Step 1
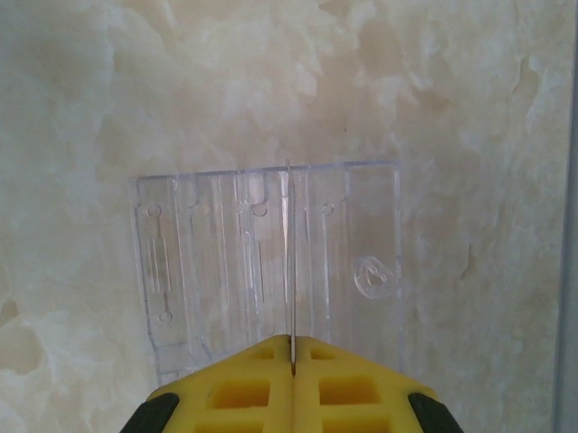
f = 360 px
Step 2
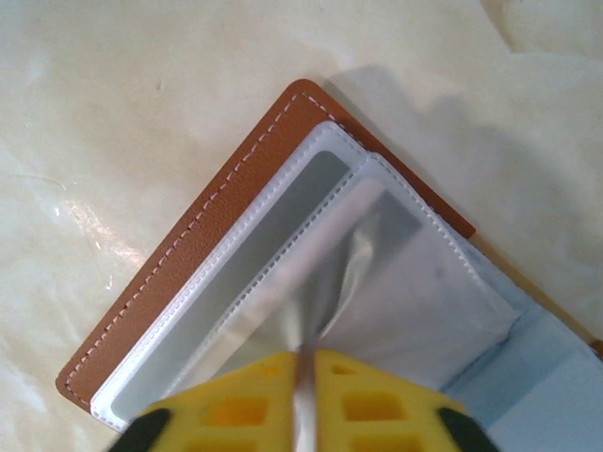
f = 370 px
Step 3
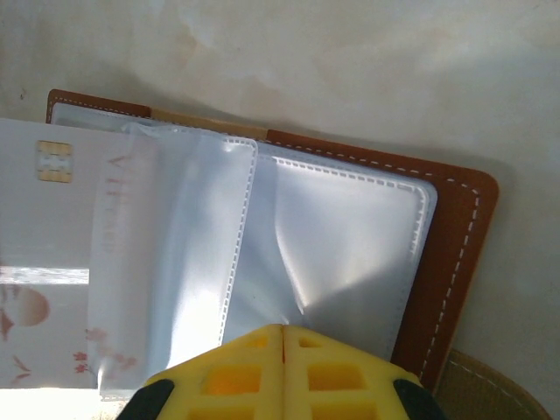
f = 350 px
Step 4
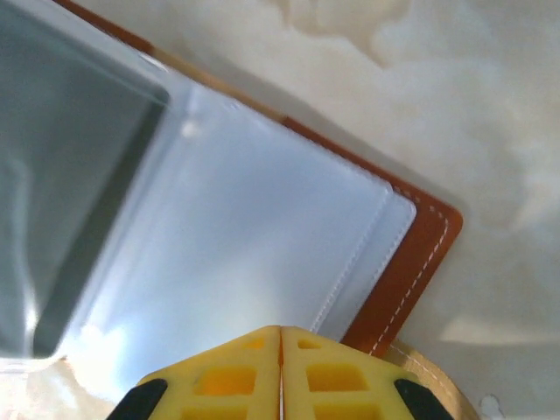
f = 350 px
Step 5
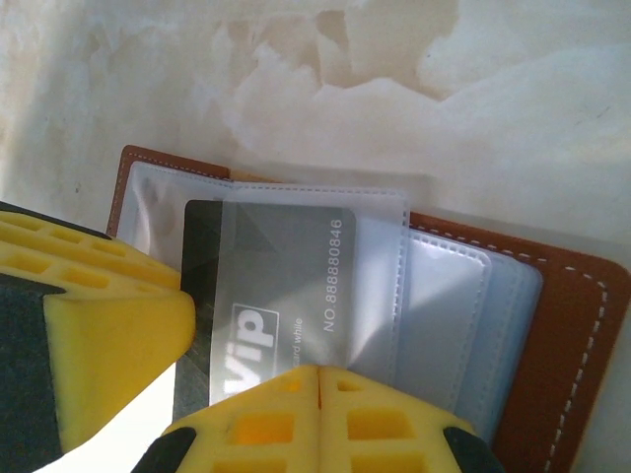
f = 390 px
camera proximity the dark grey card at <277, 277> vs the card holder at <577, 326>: the card holder
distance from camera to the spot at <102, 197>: 16.9 centimetres
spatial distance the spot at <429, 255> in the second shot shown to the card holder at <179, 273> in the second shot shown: 6.0 centimetres
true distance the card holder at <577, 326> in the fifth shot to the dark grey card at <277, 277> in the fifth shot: 6.6 centimetres
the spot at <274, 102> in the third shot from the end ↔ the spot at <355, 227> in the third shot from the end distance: 4.3 centimetres
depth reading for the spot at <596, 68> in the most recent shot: 7.2 centimetres
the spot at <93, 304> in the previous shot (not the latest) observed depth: 11.6 centimetres
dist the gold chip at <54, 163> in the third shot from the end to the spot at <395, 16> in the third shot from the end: 9.6 centimetres
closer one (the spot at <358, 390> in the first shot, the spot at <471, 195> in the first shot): the spot at <358, 390> in the first shot
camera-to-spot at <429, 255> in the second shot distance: 8.6 centimetres
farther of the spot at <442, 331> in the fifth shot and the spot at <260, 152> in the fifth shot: the spot at <260, 152> in the fifth shot
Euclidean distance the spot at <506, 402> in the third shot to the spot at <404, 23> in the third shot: 9.0 centimetres
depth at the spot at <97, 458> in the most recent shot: 16.4 centimetres
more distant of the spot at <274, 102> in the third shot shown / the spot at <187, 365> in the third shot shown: the spot at <274, 102> in the third shot shown
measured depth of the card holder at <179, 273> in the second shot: 9.2 centimetres
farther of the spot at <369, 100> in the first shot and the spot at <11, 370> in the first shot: the spot at <369, 100> in the first shot
